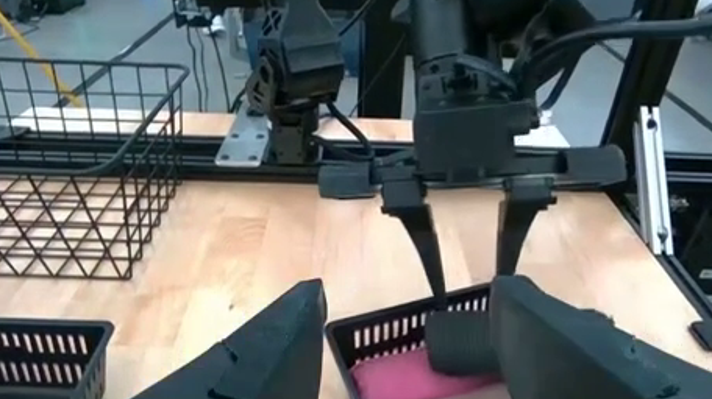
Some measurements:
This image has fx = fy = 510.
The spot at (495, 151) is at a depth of 0.25 metres.
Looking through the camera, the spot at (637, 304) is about 0.42 metres away.
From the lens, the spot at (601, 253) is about 0.48 metres away.
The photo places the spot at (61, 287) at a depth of 0.42 metres.
